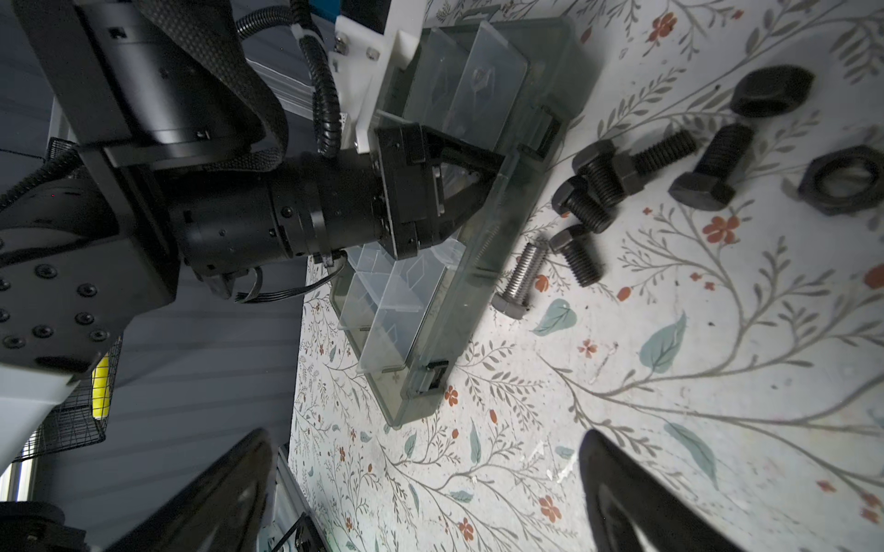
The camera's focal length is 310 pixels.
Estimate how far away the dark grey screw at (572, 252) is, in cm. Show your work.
Actual size ≈ 3.4 cm
Opposite edges: (564, 229), (585, 286)
Apparent size = √((585 - 564)² + (286 - 229)²) = 61 px
Depth = focal length · actual size / apparent size = 310 · 3.4 / 61 = 17.3 cm
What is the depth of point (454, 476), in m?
0.269
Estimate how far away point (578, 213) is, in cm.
18.9
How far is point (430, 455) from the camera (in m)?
0.295
